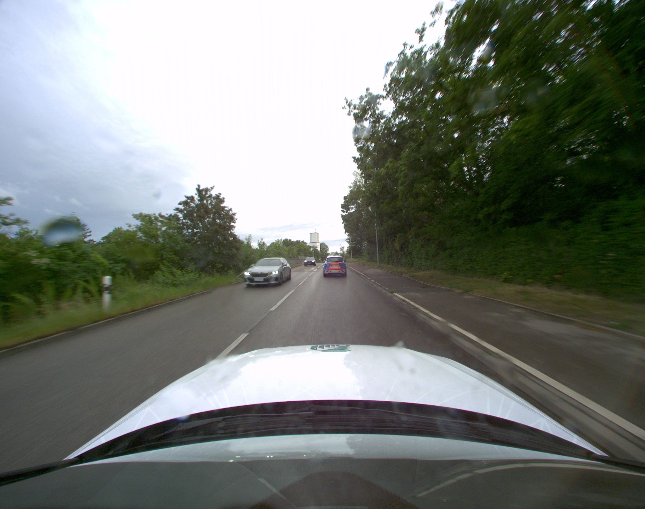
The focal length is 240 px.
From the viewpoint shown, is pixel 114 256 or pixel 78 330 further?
pixel 114 256

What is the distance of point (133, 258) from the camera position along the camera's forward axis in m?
12.1

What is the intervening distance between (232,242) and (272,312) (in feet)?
38.4

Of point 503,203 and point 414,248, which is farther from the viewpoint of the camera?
point 414,248

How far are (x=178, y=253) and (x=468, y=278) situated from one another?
16.4 metres

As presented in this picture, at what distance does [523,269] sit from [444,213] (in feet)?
21.7

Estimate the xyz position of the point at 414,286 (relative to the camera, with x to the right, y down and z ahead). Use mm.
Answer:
(3782, 1436, 10379)

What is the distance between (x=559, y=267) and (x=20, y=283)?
18585 mm

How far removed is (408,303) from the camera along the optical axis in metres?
6.98

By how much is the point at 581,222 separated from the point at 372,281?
27.1 feet

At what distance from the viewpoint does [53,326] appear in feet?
16.5

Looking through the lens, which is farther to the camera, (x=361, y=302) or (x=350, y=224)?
(x=350, y=224)

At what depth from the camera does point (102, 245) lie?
1228cm

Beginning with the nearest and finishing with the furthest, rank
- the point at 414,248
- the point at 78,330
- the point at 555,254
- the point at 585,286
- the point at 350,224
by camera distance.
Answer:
the point at 78,330 → the point at 585,286 → the point at 555,254 → the point at 414,248 → the point at 350,224

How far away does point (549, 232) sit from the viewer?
7.80 meters

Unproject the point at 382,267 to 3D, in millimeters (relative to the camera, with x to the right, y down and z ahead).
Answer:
(5176, 1312, 22453)

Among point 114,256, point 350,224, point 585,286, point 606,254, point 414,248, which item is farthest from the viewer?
point 350,224

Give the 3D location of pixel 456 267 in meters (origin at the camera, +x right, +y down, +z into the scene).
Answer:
(6.60, 0.70, 12.33)

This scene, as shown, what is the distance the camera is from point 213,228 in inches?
594

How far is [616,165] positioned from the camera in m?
6.67

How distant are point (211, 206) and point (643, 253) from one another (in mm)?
19875

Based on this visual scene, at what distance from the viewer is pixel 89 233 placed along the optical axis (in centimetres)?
4430

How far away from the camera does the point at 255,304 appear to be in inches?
311
